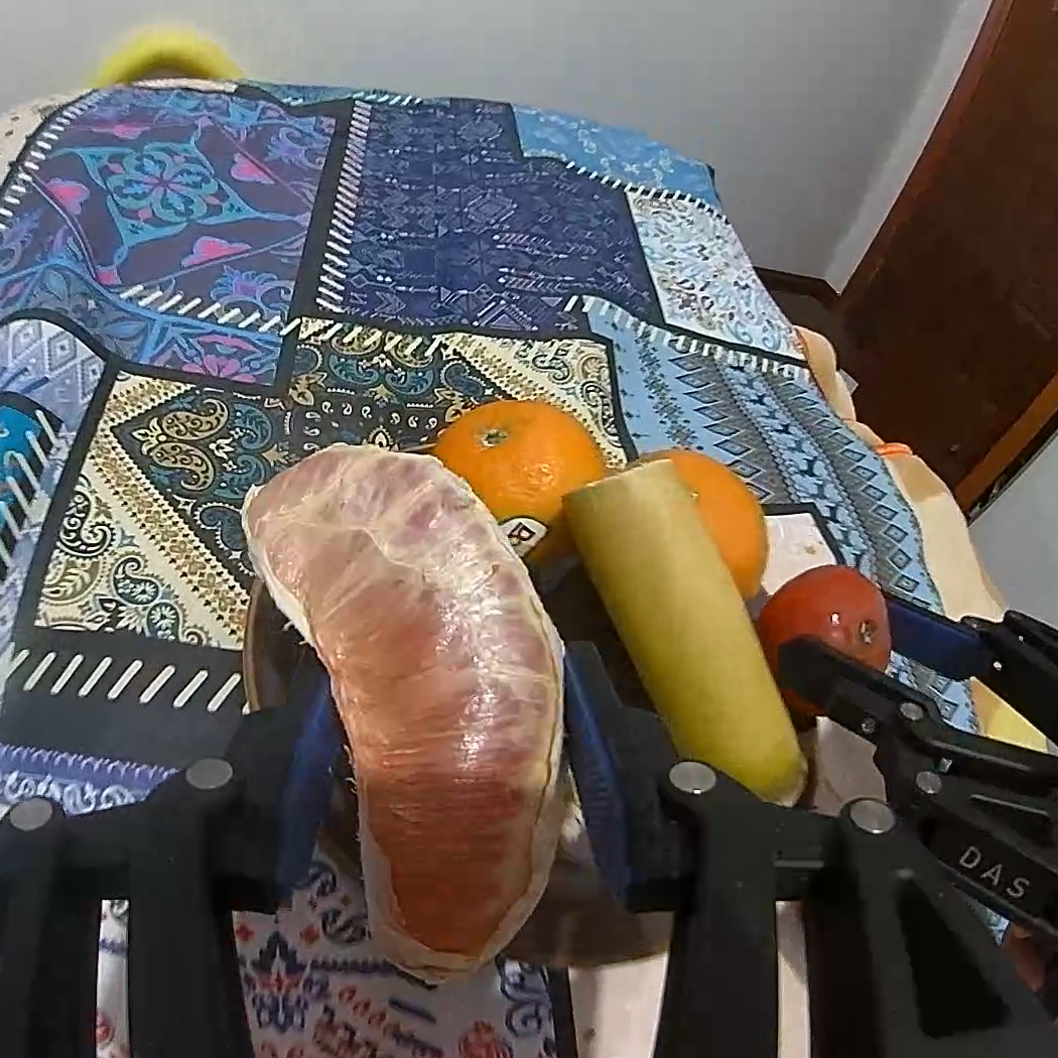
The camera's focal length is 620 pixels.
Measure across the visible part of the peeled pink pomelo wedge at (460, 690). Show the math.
Physical span ≈ 4.1 cm
Opposite edges: (344, 727), (563, 658)
Span in the image = √((563 − 344)² + (727 − 658)²) = 230 px
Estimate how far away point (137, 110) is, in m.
0.318
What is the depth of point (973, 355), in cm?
132.7
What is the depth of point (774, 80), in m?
1.161
